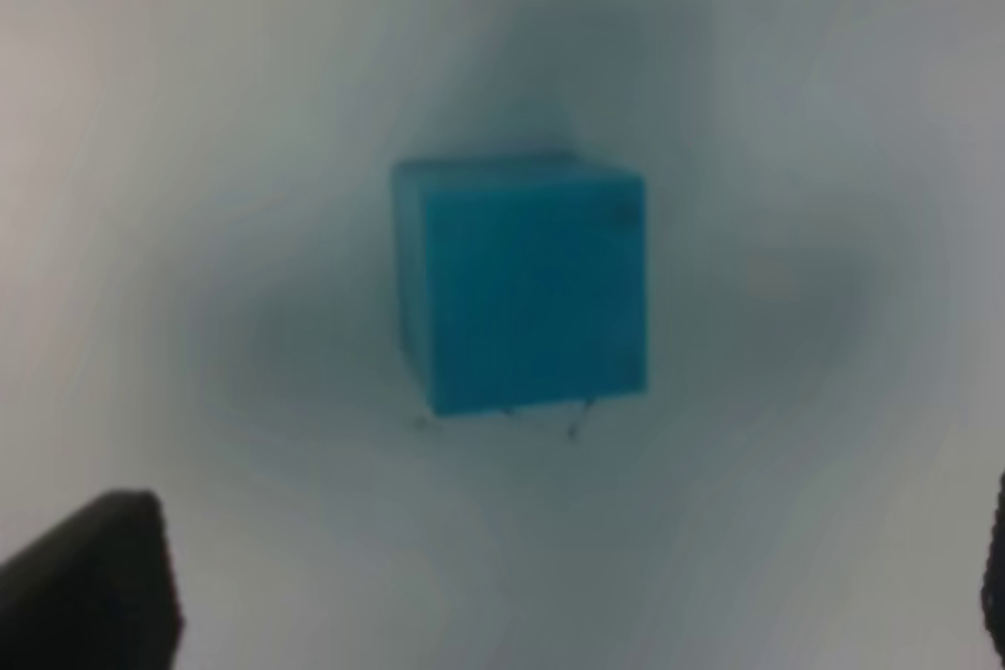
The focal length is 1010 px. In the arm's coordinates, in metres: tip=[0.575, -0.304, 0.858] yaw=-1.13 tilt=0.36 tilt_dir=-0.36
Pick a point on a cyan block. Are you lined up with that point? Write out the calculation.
Cyan block: pixel (519, 283)
Where the gripper would land: (455, 402)
Gap right in the image ~ 0.011 m
Gap up in the image ~ 0.020 m
Image right, in the arm's axes = (cos(yaw), sin(yaw)) = (cos(-1.13), sin(-1.13)) = (0.427, -0.904)
Image up, in the arm's axes = (-sin(yaw), cos(yaw)) = (0.904, 0.427)
Move = gap right * image right + gap up * image up = 0.011 * (0.427, -0.904) + 0.020 * (0.904, 0.427) = (0.023, -0.001) m
Goal = tip + move = (0.575, -0.304) + (0.023, -0.001) = (0.598, -0.305) m
Length of the move = sqrt(0.023**2 + (-0.001)**2) = 0.023 m
Lined up (within 0.02 m)? 0.023 >= 0.02, so no
